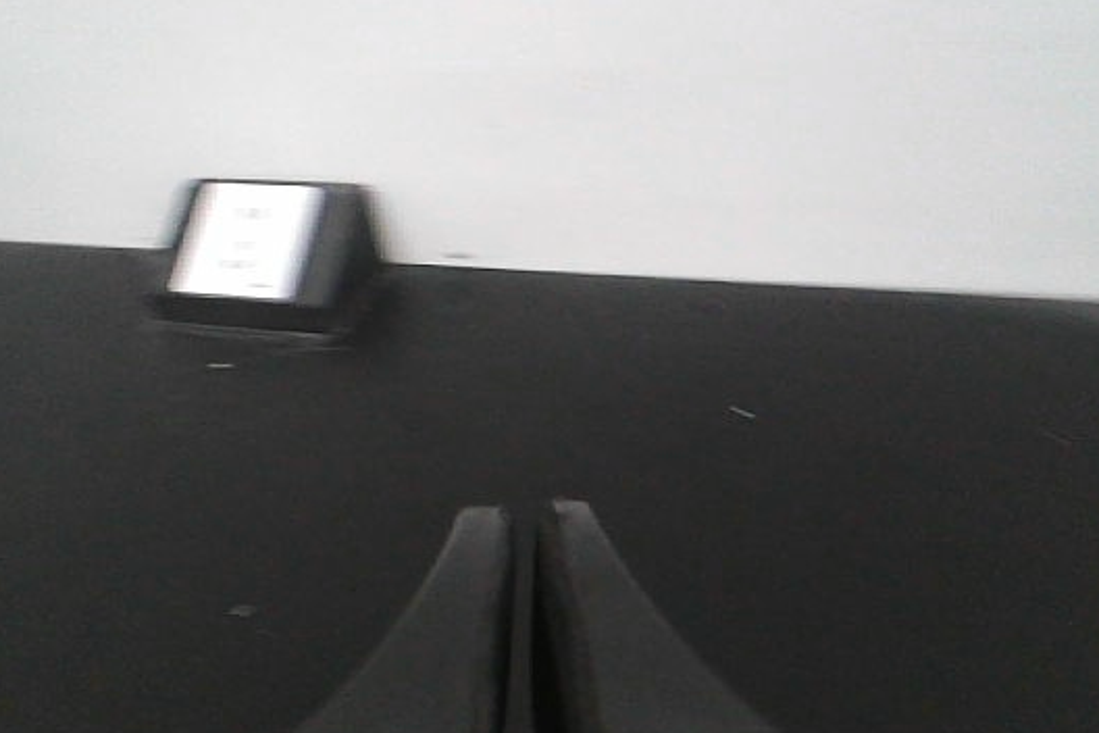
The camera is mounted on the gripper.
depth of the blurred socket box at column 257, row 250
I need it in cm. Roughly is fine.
73
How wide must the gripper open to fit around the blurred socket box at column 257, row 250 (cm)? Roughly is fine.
16
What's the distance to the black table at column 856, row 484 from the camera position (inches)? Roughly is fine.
21
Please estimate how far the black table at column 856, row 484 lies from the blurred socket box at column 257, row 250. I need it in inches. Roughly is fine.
17
